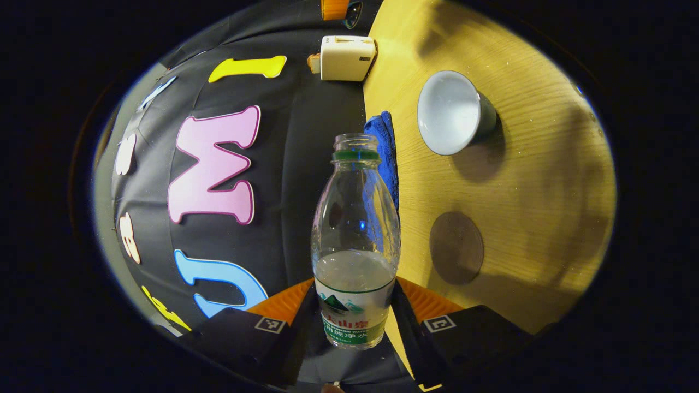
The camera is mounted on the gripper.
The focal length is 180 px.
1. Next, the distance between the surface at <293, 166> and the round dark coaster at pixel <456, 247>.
15.3 inches
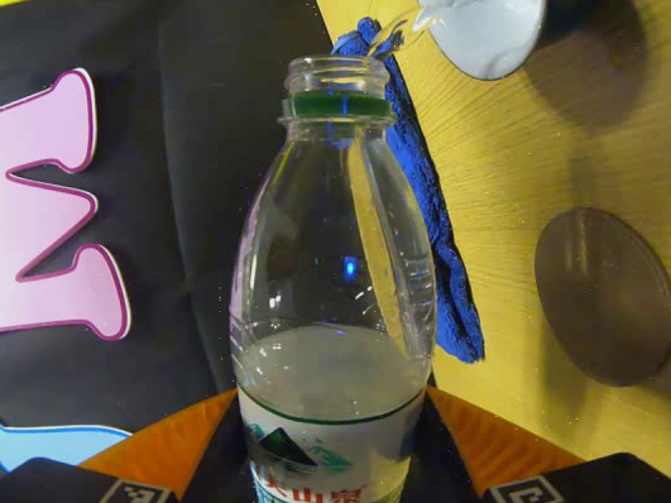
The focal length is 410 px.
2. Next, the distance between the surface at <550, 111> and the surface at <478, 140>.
2.9 inches
